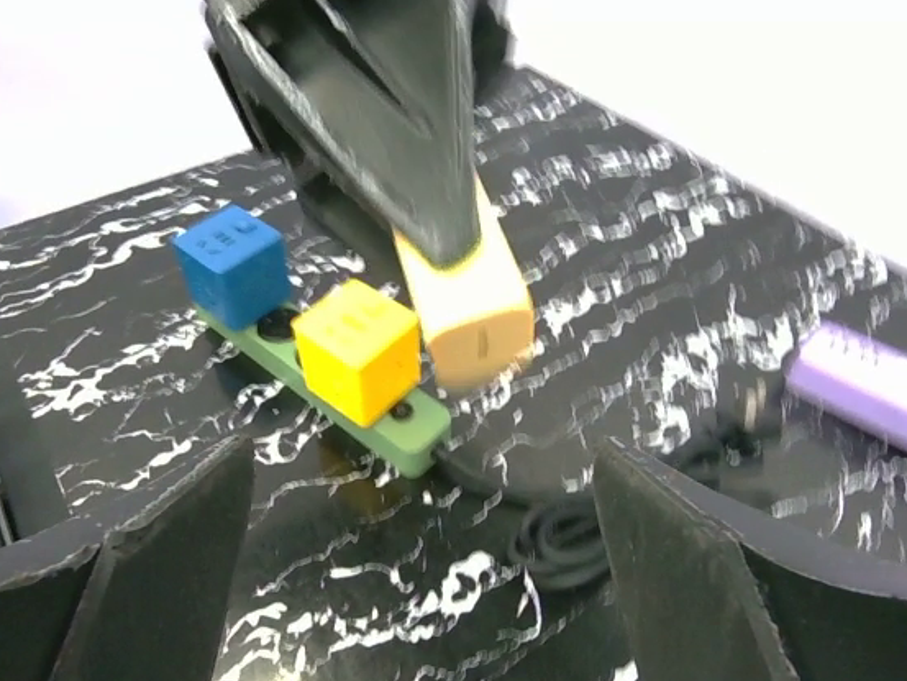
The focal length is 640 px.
Prompt: In the picture, do the jaws of the gripper sit to the left or to the right of the yellow square socket block located at (x=358, y=338)?
Response: right

Prompt: Given a maximum fingertip travel of 0.51 m, is the green power strip within reach of the gripper? Answer yes or no.
Response: yes

